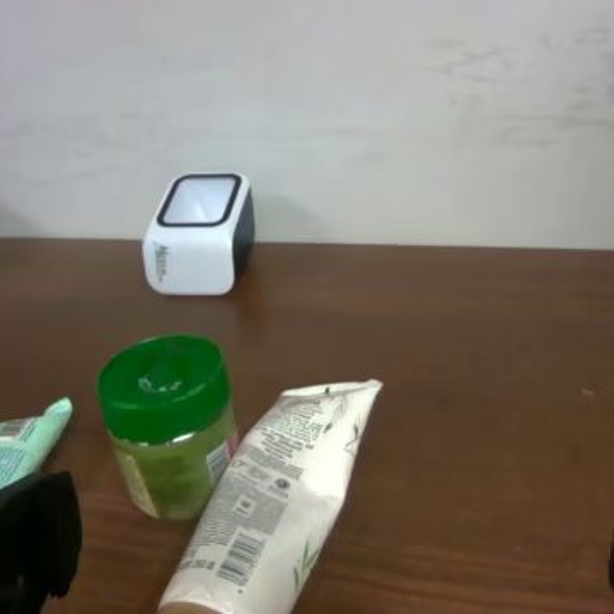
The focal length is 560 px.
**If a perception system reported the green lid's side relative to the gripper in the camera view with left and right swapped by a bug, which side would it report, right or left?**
right

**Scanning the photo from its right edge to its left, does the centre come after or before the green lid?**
before

